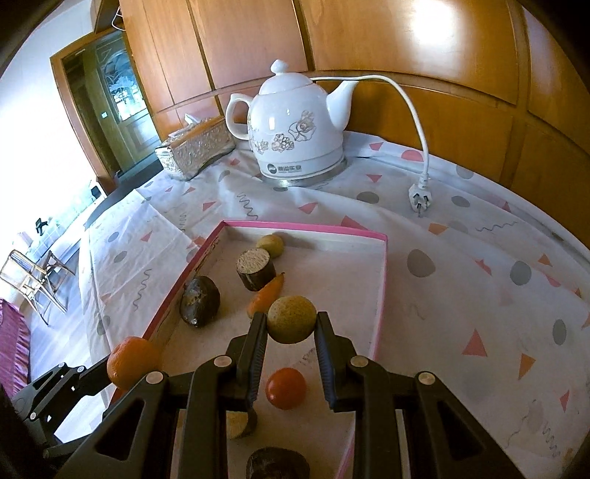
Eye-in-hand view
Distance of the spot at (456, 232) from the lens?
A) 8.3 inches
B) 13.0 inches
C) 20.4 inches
A
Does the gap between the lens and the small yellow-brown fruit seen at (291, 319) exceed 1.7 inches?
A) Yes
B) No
A
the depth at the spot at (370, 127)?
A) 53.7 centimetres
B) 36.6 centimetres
B
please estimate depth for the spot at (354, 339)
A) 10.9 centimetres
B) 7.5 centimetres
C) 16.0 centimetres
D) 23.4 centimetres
C
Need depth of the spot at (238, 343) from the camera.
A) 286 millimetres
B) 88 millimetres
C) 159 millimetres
B
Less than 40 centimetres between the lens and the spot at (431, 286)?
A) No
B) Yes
B
